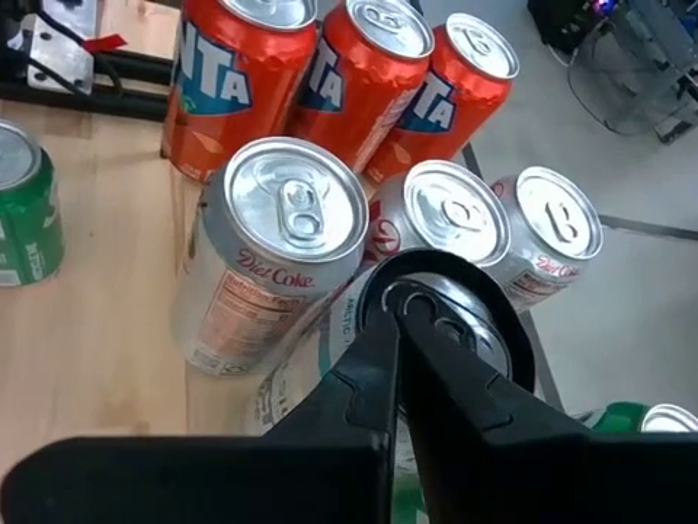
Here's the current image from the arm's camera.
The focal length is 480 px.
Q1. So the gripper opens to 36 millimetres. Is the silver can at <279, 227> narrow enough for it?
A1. Nope.

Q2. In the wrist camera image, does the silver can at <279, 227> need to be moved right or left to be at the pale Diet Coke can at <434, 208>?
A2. Right.

